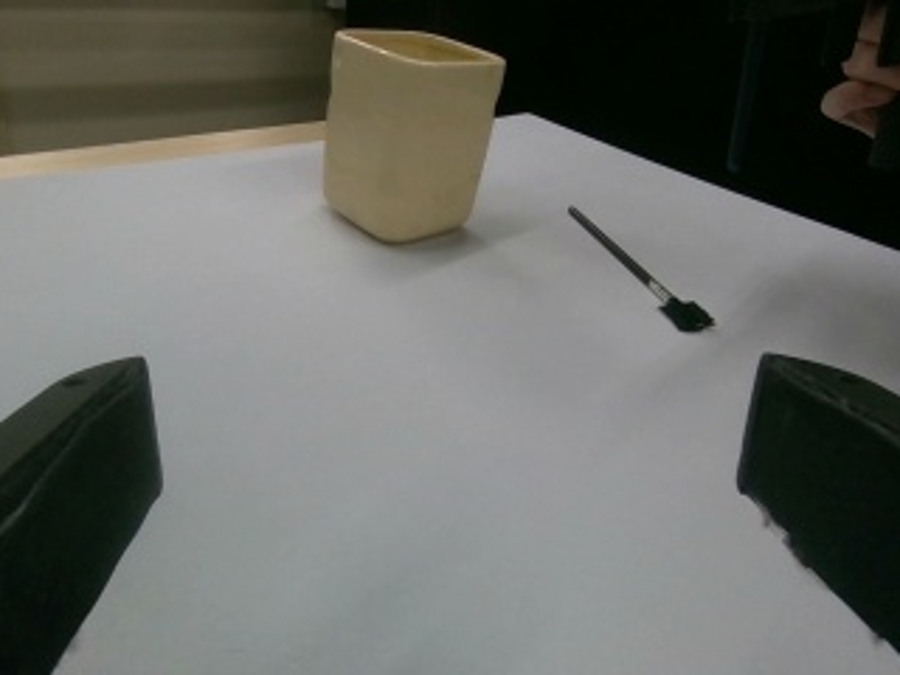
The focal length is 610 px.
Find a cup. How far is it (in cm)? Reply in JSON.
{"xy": [414, 80], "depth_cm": 32.1}
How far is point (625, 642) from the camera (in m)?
0.186
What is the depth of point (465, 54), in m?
0.375
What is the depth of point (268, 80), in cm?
166.6
